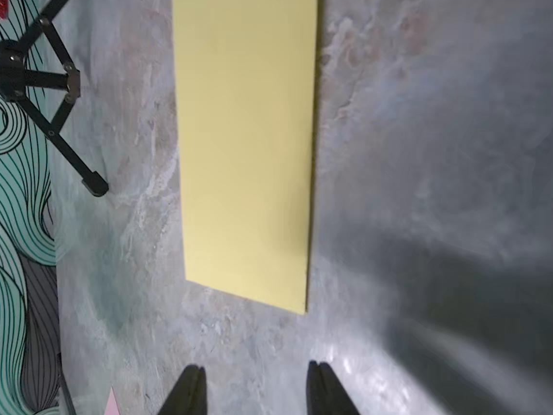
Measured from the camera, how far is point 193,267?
0.564 ft

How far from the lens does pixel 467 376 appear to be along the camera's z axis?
0.275ft

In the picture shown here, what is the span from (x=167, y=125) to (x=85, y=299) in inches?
13.50

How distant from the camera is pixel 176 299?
198mm

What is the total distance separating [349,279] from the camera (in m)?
0.104

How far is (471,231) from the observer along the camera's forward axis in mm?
79

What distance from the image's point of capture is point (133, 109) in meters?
0.223

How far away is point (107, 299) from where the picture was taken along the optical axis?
328 mm

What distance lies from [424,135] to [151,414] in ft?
0.913

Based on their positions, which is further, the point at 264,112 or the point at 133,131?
the point at 133,131

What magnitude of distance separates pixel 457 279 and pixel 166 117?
16.2cm

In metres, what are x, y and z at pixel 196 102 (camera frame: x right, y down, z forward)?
(-0.038, -0.046, 0.149)

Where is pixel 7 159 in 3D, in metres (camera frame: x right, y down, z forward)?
(-0.505, -0.084, 0.567)

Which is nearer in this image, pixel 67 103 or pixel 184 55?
pixel 184 55

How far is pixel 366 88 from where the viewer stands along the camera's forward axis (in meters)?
0.093

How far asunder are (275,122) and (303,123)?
13 mm

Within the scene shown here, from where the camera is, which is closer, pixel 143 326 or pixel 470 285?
pixel 470 285

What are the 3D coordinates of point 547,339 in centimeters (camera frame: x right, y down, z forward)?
(5.5, 2.5, 7.2)

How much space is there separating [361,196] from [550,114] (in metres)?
0.044

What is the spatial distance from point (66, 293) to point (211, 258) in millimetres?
522

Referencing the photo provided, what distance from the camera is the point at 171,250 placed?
0.652 ft

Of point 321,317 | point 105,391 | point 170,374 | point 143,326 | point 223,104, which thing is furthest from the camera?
point 105,391

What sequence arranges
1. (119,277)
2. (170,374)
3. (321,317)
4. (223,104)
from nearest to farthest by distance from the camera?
(321,317), (223,104), (170,374), (119,277)
